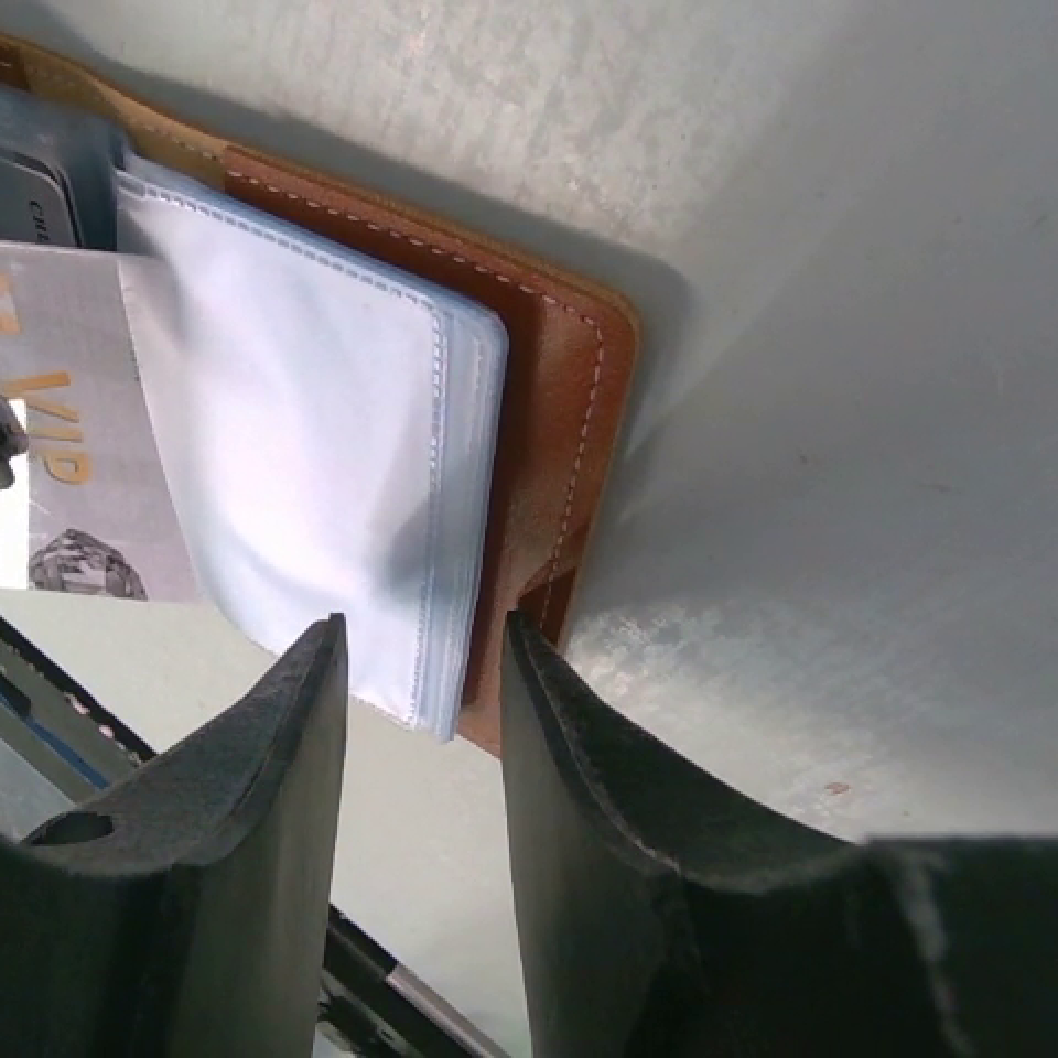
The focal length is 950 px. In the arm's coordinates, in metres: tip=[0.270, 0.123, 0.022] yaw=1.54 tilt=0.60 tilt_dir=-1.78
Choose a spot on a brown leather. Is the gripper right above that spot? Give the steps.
Brown leather: pixel (569, 320)
Spot straight below the gripper: (427, 630)
Error right in the image ~ 0.014 m
Error up in the image ~ 0.058 m
Image right, in the arm's axes = (cos(yaw), sin(yaw)) = (cos(1.54), sin(1.54)) = (0.031, 1.000)
Image up, in the arm's axes = (-sin(yaw), cos(yaw)) = (-1.000, 0.031)
Move = error right * image right + error up * image up = 0.014 * (0.031, 1.000) + 0.058 * (-1.000, 0.031) = (-0.058, 0.016) m
New position = tip + move = (0.270, 0.123) + (-0.058, 0.016) = (0.212, 0.139) m
Length of the move = sqrt((-0.058)**2 + 0.016**2) = 0.060 m
Lined up (within 0.02 m)? 0.060 >= 0.02, so no
